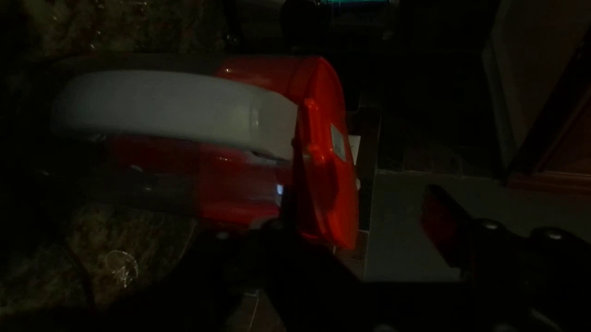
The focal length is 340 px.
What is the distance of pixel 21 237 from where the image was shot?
29.9cm

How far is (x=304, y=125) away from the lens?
0.196 meters

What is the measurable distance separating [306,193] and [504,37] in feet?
2.253

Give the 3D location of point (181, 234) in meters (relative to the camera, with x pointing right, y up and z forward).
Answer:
(-0.188, -0.108, 0.545)

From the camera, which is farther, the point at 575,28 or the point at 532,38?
the point at 532,38

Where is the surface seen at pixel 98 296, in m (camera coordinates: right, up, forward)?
(-0.230, -0.148, 0.389)

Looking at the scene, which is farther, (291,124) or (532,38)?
(532,38)

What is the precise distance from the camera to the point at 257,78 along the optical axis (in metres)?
0.208

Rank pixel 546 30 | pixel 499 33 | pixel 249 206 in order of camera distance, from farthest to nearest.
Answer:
pixel 499 33 > pixel 546 30 > pixel 249 206

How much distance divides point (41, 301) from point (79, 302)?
4.7 centimetres

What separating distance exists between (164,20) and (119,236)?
286mm

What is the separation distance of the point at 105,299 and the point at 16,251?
0.134m

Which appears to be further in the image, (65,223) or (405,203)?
(405,203)

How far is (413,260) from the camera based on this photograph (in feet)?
1.662

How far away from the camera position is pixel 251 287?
118 mm

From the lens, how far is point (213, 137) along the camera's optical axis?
0.162 m

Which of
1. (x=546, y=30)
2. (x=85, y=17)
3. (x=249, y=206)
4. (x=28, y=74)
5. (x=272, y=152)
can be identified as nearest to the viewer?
(x=272, y=152)

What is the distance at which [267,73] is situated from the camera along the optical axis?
0.690 feet

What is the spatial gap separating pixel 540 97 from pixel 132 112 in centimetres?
55.2

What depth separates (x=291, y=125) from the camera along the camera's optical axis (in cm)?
19.1

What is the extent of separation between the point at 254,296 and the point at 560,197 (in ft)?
1.638

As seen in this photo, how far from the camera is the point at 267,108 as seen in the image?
0.554 feet

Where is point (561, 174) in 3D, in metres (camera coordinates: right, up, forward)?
(0.386, -0.011, 0.499)
